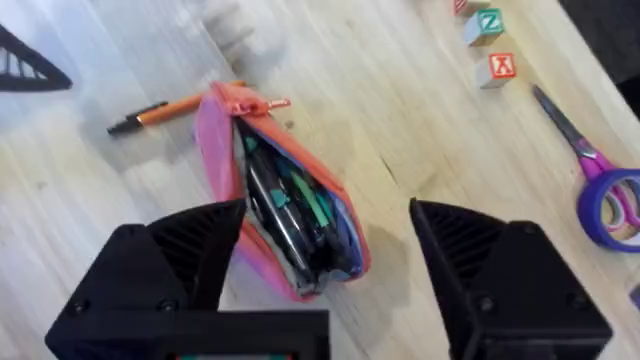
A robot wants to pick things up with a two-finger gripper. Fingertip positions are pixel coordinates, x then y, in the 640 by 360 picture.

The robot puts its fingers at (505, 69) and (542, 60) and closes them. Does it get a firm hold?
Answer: No

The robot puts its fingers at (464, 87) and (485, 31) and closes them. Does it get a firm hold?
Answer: No

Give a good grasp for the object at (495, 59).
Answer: [[461, 83], [518, 65]]

